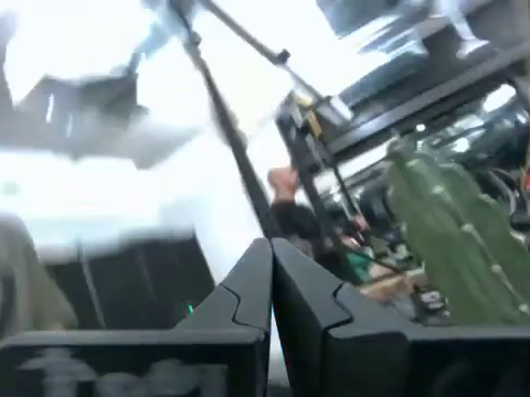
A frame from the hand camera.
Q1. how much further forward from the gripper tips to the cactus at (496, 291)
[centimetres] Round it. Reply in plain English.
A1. Along where the gripper points, the separation between its tips and the cactus at (496, 291) is 11 cm.

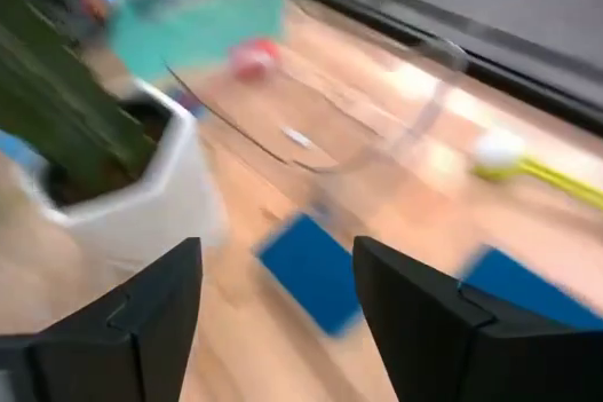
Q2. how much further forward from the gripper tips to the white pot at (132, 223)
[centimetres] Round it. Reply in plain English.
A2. Along where the gripper points, the separation between its tips and the white pot at (132, 223) is 16 cm.

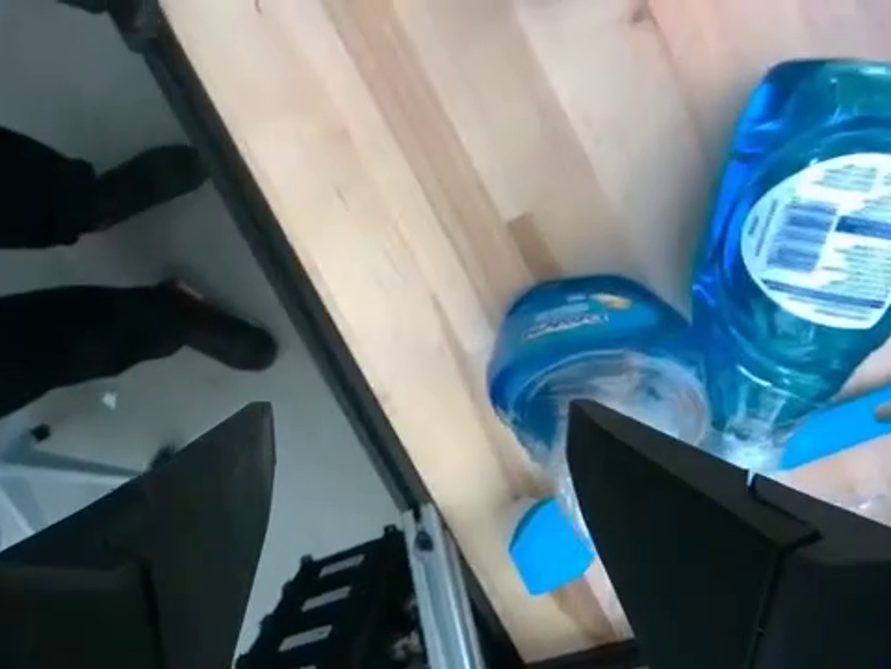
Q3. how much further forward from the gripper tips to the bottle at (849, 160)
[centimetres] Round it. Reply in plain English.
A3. Along where the gripper points, the separation between its tips and the bottle at (849, 160) is 11 cm.

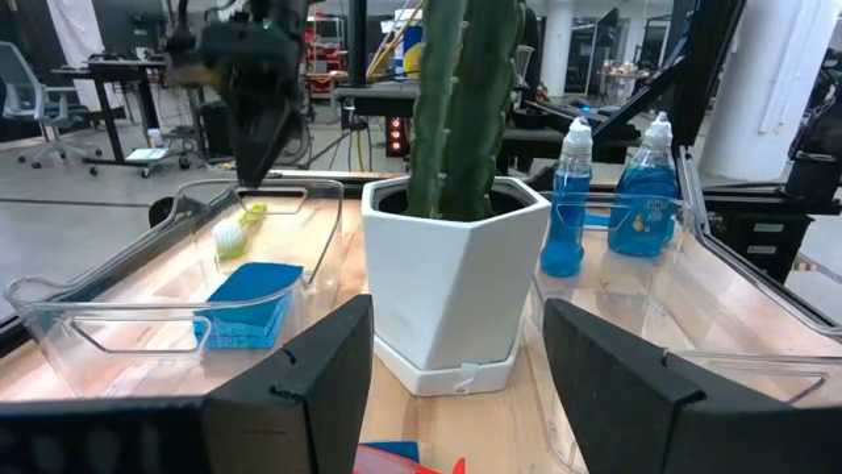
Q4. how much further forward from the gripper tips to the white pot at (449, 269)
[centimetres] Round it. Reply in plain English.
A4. Along where the gripper points, the separation between its tips and the white pot at (449, 269) is 16 cm.

